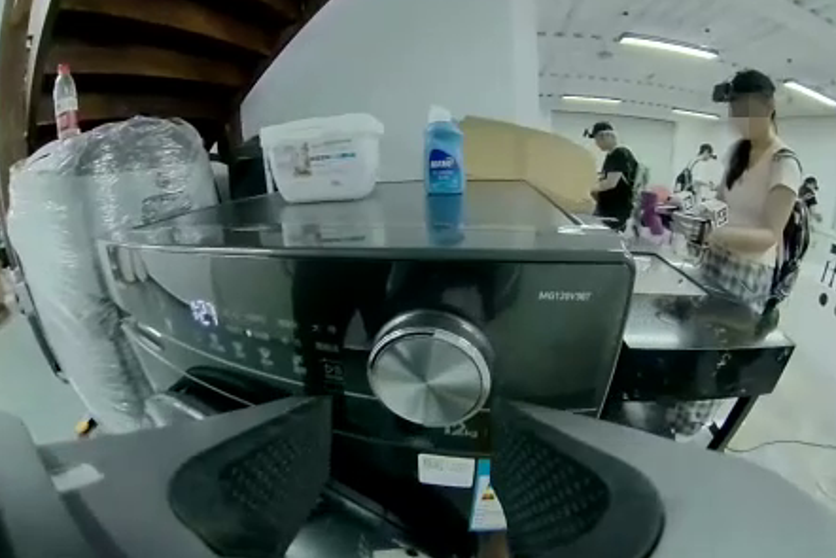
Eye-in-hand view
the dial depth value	5 inches
